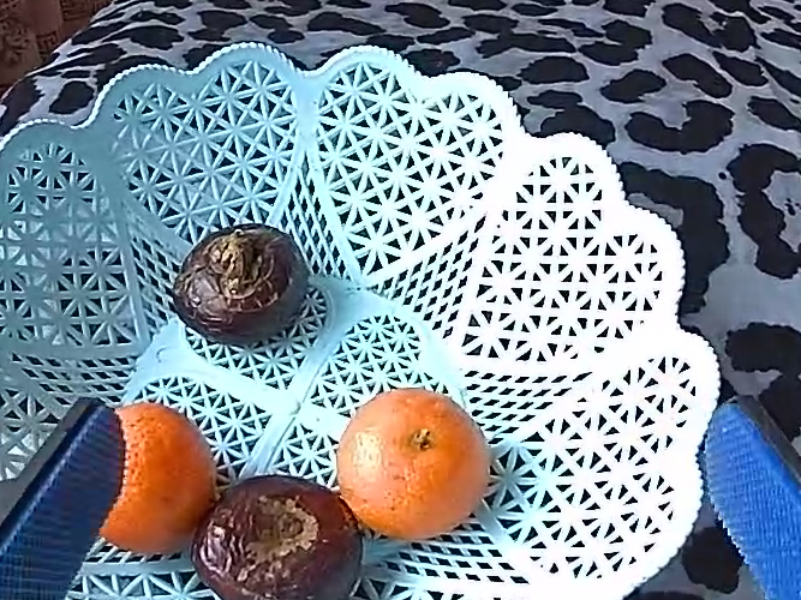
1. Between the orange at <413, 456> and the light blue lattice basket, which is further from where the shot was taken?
Looks like the light blue lattice basket.
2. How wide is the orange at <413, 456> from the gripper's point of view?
Approximately 37 millimetres.
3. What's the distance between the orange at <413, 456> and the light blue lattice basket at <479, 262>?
Just about 84 millimetres.
